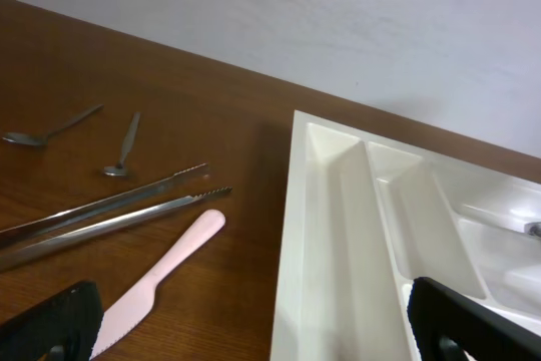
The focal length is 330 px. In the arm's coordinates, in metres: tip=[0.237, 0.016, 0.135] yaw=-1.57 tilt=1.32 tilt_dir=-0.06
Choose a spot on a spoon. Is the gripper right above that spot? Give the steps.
Spoon: pixel (37, 140)
Where the gripper would land: below the picture
Gap right in the picture ≈ -0.192 m
Gap up in the picture ≈ 0.222 m
Picture right, in the arm's axes = (cos(yaw), sin(yaw)) = (cos(-1.57), sin(-1.57)) = (0.001, -1.000)
Picture up, in the arm's axes = (-sin(yaw), cos(yaw)) = (1.000, 0.001)
Move = gap right × picture right + gap up × picture up = -0.192 × (0.001, -1.000) + 0.222 × (1.000, 0.001) = (0.222, 0.192) m
Goal = tip + move = (0.237, 0.016) + (0.222, 0.192) = (0.459, 0.208) m
Length of the move = √(0.222² + 0.192²) = 0.294 m
Lined up (within 0.02 m)? 0.294 ≥ 0.02, so no
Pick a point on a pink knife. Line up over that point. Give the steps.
Pink knife: pixel (128, 311)
Where the gripper would land: below the picture
Gap right in the picture ≈ -0.053 m
Gap up in the picture ≈ 0.060 m
Picture right, in the arm's axes = (cos(yaw), sin(yaw)) = (cos(-1.57), sin(-1.57)) = (0.001, -1.000)
Picture up, in the arm's axes = (-sin(yaw), cos(yaw)) = (1.000, 0.001)
Move = gap right × picture right + gap up × picture up = -0.053 × (0.001, -1.000) + 0.060 × (1.000, 0.001) = (0.060, 0.053) m
Goal = tip + move = (0.237, 0.016) + (0.060, 0.053) = (0.297, 0.069) m
Length of the move = √(0.060² + 0.053²) = 0.080 m
Lined up to begin with (within 0.02 m)? 0.080 ≥ 0.02, so no
